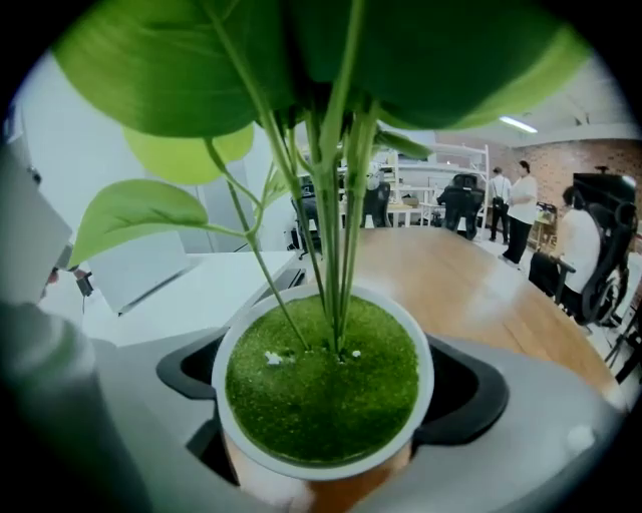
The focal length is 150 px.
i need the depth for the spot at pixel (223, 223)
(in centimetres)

77.2 centimetres

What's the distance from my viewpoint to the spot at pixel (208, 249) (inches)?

28.0 inches

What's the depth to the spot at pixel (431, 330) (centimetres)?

17.8 centimetres

